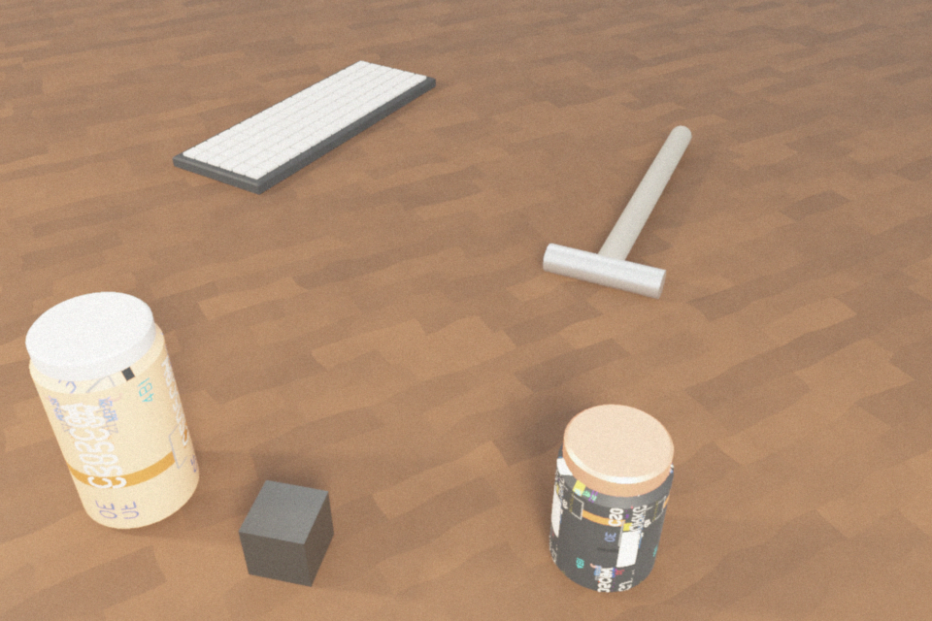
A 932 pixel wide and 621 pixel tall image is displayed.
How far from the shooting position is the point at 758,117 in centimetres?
110.0

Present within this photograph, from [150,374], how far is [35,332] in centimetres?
7.0

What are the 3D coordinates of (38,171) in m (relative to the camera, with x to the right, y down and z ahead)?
(-0.490, -0.160, 0.977)

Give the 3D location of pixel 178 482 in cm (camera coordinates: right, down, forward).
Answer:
(-19.1, 11.4, 56.6)

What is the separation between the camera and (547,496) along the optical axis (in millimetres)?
593

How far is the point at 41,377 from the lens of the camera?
0.498 meters

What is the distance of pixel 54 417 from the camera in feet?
1.675

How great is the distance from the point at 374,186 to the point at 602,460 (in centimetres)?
55.0

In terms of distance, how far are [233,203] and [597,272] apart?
404mm

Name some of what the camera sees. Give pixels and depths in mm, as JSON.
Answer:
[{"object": "keyboard", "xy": [303, 126], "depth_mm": 1035}, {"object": "hammer", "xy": [625, 233], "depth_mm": 825}]

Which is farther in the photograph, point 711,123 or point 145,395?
point 711,123

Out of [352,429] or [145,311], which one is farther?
[352,429]

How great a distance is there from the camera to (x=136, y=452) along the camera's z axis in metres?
0.528

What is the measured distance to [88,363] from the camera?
1.587 ft

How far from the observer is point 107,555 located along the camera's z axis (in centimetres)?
55.2

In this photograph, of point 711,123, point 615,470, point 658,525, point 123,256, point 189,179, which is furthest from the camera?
point 711,123

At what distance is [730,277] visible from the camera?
80.8 centimetres

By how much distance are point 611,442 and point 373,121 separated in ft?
2.269
